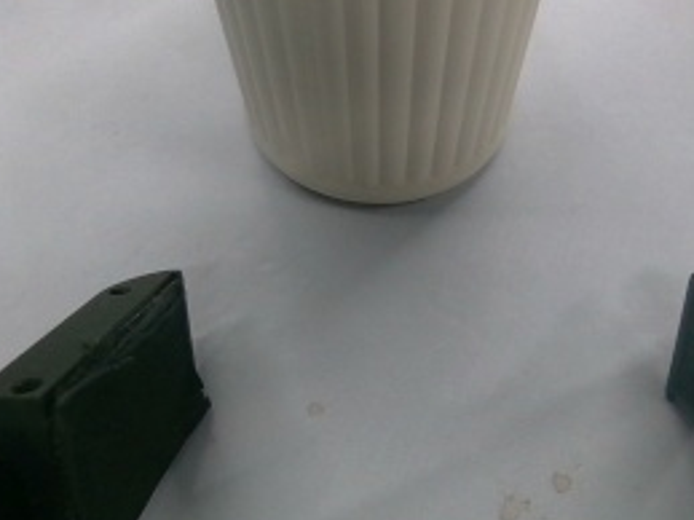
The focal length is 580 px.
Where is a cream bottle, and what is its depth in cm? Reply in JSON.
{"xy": [376, 84], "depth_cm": 9.0}
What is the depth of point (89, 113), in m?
0.127
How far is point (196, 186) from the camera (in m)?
0.119
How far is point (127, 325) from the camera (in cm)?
7.5
